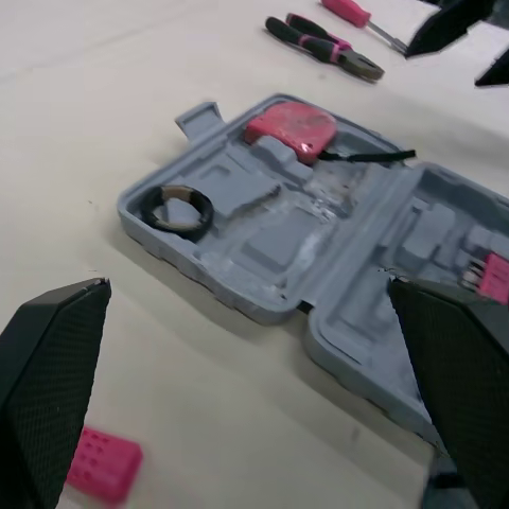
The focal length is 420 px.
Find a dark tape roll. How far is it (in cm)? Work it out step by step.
Location: (157, 195)
Edges: (143, 198), (211, 221)
Span in pixels = √((211 − 143)² + (221 − 198)²) = 72 px
Actual span ≈ 4.3 cm
Distance = focal length × actual span / span in pixels = 420 × 4.3 / 72 = 25.1 cm
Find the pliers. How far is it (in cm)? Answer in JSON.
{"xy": [300, 32], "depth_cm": 47.2}
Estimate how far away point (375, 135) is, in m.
0.33
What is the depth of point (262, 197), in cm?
26.9
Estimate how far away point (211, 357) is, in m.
0.20
